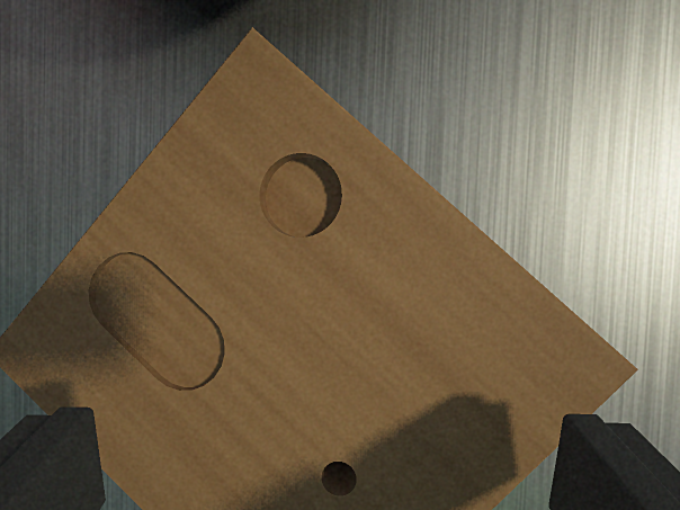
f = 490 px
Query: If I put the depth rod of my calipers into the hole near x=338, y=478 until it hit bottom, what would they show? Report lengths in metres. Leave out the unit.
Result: 0.019
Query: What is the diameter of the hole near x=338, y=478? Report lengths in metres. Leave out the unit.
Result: 0.009
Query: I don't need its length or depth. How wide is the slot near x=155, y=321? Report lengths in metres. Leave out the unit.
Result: 0.024
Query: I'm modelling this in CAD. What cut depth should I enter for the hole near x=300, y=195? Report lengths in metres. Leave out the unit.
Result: 0.007
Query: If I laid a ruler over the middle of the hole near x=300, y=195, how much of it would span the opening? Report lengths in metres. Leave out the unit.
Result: 0.022
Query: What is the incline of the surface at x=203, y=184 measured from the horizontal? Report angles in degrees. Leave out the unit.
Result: 0
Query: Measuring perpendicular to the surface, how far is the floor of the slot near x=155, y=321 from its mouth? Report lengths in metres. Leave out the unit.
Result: 0.003
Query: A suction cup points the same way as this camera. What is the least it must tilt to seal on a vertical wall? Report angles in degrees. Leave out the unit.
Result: 84
